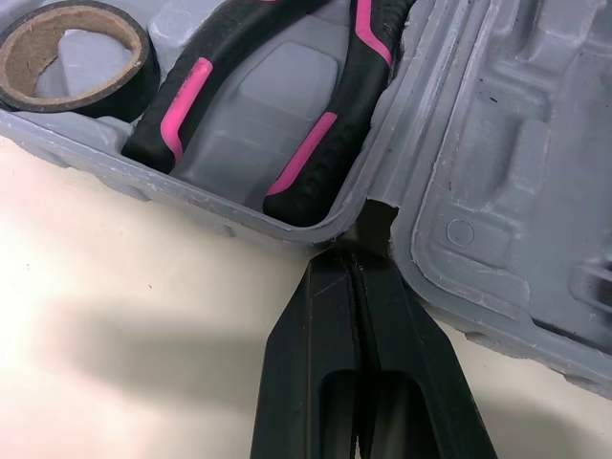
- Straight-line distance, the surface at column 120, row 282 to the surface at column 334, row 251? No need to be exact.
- Around 6 cm
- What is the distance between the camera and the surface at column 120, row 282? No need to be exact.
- Around 10 cm
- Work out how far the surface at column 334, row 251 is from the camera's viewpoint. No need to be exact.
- Around 8 cm
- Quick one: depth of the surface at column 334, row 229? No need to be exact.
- Around 8 cm
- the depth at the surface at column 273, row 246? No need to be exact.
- Around 9 cm
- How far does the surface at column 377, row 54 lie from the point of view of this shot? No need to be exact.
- Around 10 cm
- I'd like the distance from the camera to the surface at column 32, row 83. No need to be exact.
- Around 10 cm
